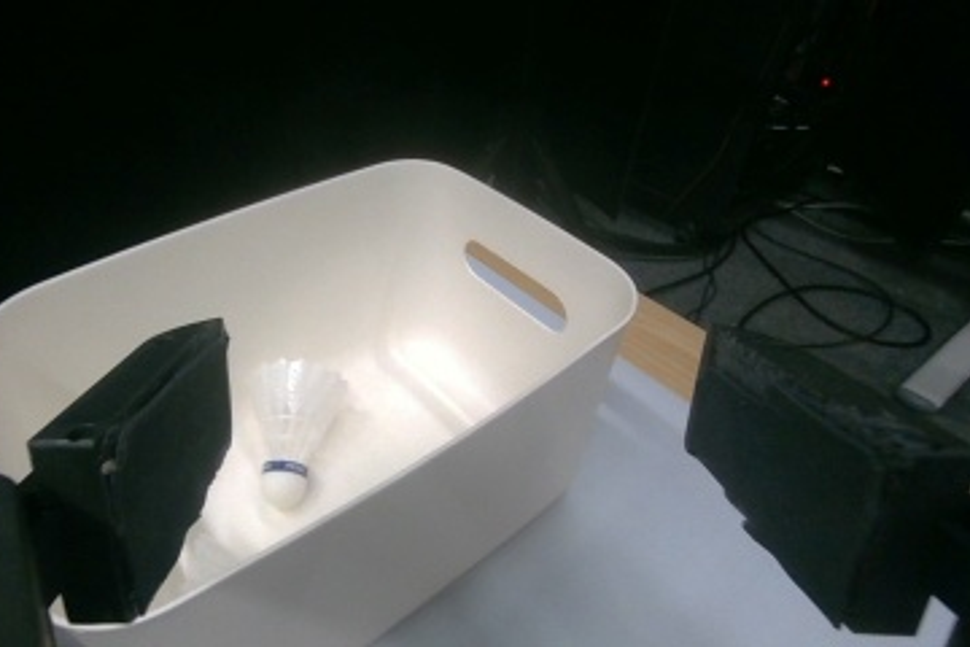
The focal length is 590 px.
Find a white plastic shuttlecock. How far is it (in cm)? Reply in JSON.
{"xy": [300, 389], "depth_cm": 35.6}
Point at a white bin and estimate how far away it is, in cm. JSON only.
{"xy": [392, 276], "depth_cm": 39.4}
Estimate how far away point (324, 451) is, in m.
0.369
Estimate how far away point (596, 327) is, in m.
0.291
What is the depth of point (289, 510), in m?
0.338
